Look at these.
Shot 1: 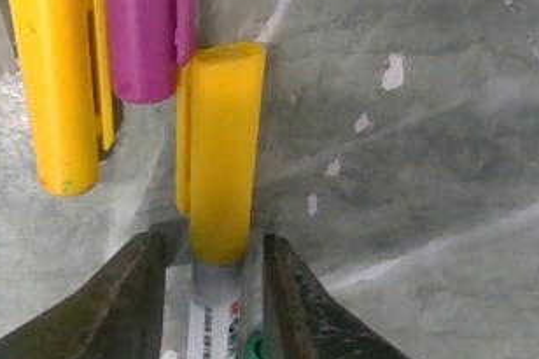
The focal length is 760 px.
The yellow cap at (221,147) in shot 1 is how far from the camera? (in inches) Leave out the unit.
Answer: 5.1
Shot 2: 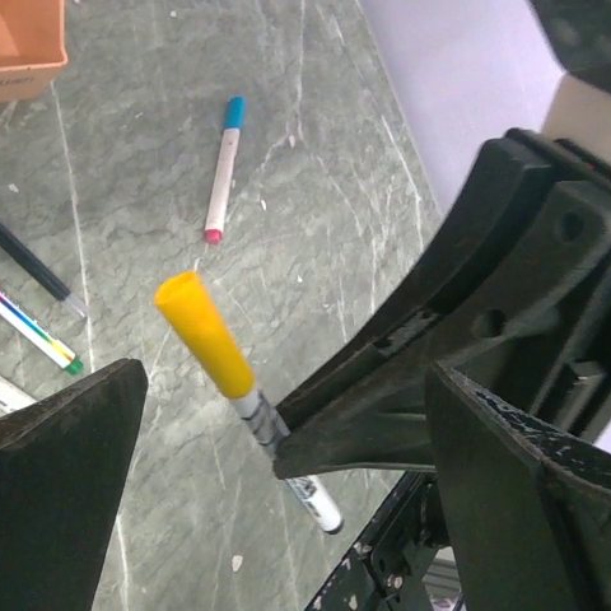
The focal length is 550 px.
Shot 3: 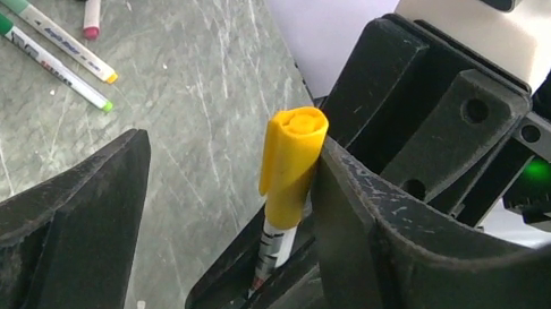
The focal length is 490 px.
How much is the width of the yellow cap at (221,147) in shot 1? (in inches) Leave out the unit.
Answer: 0.6
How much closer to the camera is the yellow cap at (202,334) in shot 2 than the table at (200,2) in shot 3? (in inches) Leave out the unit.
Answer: 16.9
